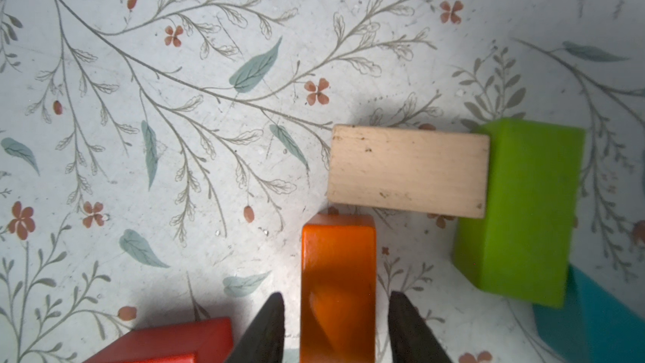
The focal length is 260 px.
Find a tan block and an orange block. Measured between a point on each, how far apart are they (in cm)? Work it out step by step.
Tan block: at (407, 170), depth ~ 9.8 cm
Orange block: at (337, 251), depth ~ 9.9 cm
Gap across the image ~ 3.9 cm
Depth gap = 9.9 - 9.8 = 0.1 cm
Total distance = sqrt(gap across the image**2 + depth gap**2) = sqrt(3.9**2 + 0.1**2) = 3.9 cm
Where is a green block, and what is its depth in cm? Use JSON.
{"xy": [518, 211], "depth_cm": 9.2}
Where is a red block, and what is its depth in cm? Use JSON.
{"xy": [156, 358], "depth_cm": 10.5}
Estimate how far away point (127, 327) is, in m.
0.136
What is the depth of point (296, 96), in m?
0.133
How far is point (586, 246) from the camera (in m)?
0.116
